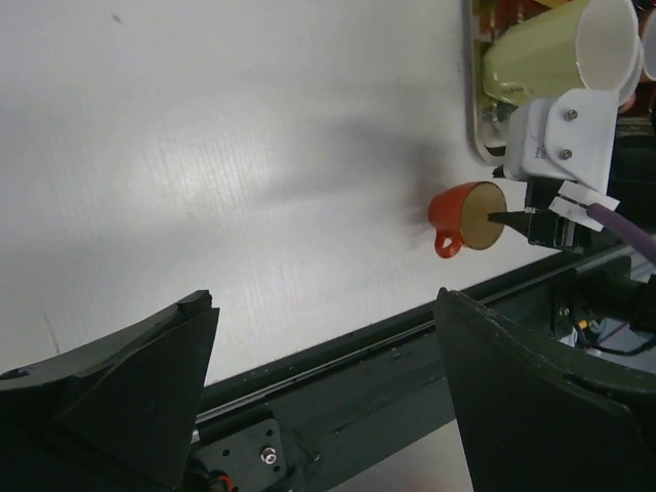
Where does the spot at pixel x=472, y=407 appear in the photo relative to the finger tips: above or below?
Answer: below
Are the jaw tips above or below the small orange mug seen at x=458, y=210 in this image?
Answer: below
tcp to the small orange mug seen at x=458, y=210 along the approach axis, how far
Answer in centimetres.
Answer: 17.3
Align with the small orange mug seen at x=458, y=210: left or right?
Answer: right
